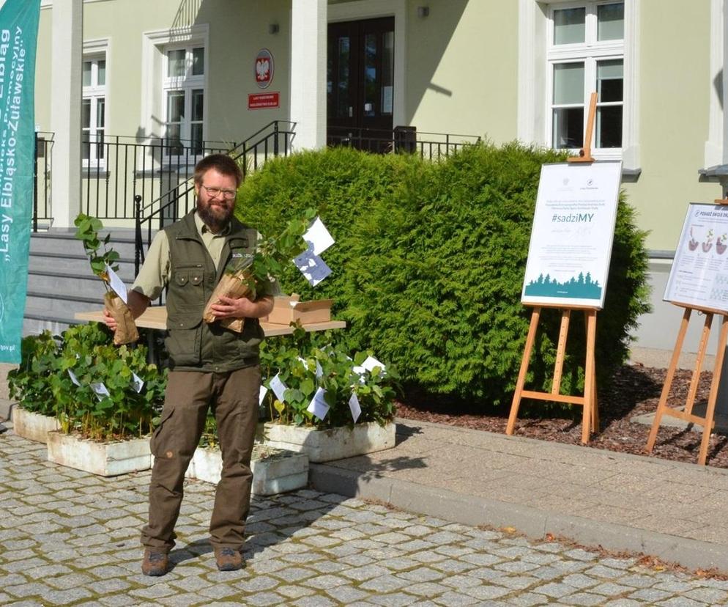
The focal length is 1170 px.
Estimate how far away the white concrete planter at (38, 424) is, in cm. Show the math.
Endpoints: (11, 413), (60, 428)
Physical size ~ 36.8 cm
Apparent size = sqrt((60 - 11)**2 + (428 - 413)**2) = 51 px
Distance = focal length * physical size / apparent size = 1170 * 36.8 / 51 = 844.2 cm
